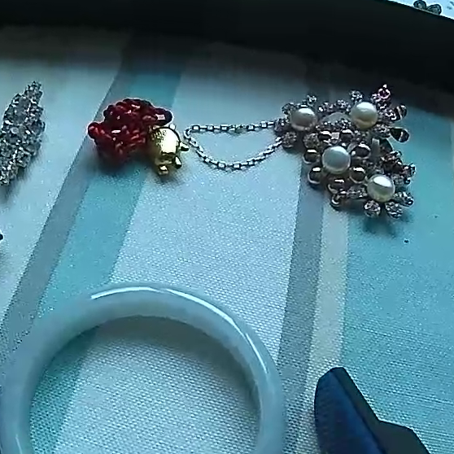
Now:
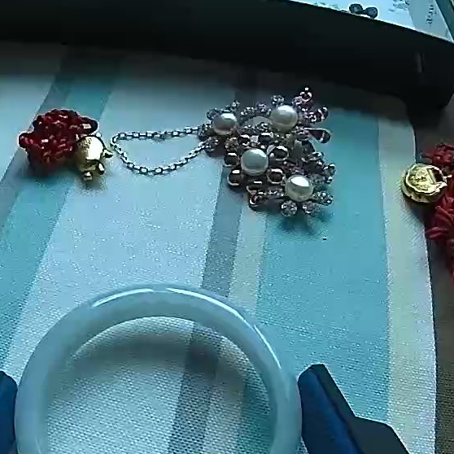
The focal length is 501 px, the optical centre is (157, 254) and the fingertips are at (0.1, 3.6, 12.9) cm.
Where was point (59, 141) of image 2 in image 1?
[132, 132]
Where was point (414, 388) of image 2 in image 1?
out of view
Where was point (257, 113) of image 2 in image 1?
[336, 109]
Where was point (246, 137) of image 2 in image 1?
[326, 133]
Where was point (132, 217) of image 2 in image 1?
[210, 215]
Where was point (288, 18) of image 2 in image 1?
[354, 11]
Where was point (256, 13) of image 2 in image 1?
[323, 5]
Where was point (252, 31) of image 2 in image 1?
[319, 23]
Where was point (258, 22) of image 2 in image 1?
[325, 14]
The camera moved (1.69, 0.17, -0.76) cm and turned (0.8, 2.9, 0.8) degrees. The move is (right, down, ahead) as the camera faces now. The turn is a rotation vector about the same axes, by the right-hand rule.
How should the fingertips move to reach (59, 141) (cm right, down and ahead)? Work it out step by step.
In image 1: (132, 132)
Lens distortion: small
Without the rotation = (132, 132) rotated by (-0.8, -2.9, -0.8) degrees = (105, 139)
Shift in x = 105 - 59 = 46 px
Pixels from centre = 105 - 157 = -52 px
Depth = (focal length * move right - pixels from centre * move ahead) / shift = (501 * 1.69 - (-52) * (-0.76)) / 46 = (846.69 - 39.52) / 46 = 807.17 / 46 = 17.5 cm
Right of the camera ~ -3.6 cm
Down from the camera ~ -4.1 cm
Offset = (right, down, depth) - fingertips = (-3.6, -4.1, 17.5) - (0.1, 3.6, 12.9) = (-3.7, -7.7, 4.6) cm
Would the fingertips close on that exact spot? no
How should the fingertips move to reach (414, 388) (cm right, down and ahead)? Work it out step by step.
In image 1: out of view, so can't triangulate
Depth by eye ~ 12.8 cm
Right of the camera ~ 7.5 cm
Down from the camera ~ 3.9 cm
Offset = (right, down, depth) - fingertips = (7.5, 3.9, 12.8) - (0.1, 3.6, 12.9) = (7.4, 0.3, -0.1) cm
Would the fingertips close on that exact spot? no
